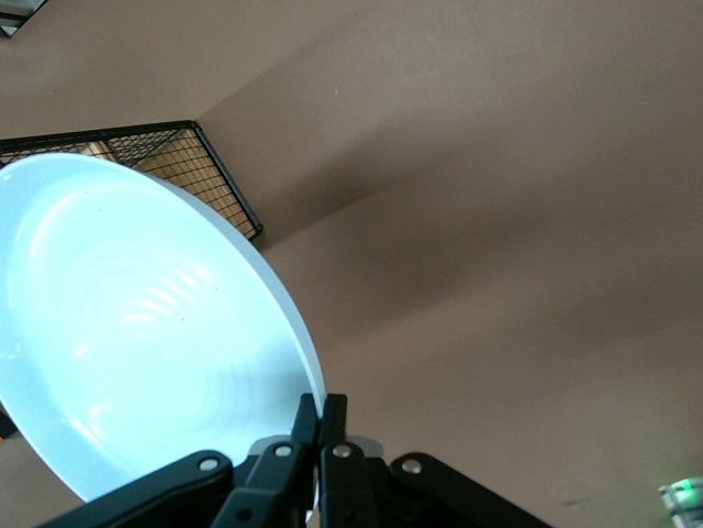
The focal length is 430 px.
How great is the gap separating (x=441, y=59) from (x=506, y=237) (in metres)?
0.200

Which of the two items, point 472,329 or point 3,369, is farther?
point 472,329

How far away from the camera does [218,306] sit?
0.166 metres

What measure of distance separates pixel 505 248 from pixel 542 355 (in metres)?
0.147

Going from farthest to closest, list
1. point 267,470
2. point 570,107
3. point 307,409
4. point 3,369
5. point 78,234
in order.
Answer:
point 570,107 > point 3,369 > point 78,234 > point 307,409 > point 267,470

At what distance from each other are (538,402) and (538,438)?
6.0 cm

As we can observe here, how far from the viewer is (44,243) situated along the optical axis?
0.180 metres

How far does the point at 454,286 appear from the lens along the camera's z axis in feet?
1.678

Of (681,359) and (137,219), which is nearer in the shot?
(137,219)

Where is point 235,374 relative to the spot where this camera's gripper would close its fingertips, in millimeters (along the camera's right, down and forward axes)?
(-38, -15, 12)

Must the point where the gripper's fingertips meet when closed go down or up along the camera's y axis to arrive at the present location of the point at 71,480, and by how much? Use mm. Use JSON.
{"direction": "down", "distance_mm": 43}

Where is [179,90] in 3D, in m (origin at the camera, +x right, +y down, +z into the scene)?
(-0.208, -0.208, 0.502)

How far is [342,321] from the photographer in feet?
1.865

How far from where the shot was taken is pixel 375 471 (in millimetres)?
116

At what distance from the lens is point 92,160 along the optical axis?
145 millimetres

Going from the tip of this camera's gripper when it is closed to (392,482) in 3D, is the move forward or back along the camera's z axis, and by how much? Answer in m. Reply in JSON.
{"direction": "back", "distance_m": 0.056}

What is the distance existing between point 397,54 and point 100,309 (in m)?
0.374

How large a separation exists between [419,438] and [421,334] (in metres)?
0.171

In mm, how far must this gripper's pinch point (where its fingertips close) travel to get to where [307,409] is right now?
22

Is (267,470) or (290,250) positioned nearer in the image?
(267,470)

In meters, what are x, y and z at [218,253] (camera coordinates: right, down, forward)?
(-0.050, -0.004, 0.156)

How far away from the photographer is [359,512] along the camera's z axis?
8.8cm

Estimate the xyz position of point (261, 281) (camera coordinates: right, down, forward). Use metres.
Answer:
(-0.030, 0.005, 0.139)

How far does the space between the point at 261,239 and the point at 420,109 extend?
0.252 metres

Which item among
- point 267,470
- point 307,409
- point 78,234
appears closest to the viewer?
point 267,470

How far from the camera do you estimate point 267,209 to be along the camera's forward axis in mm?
534

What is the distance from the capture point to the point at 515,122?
0.429 metres
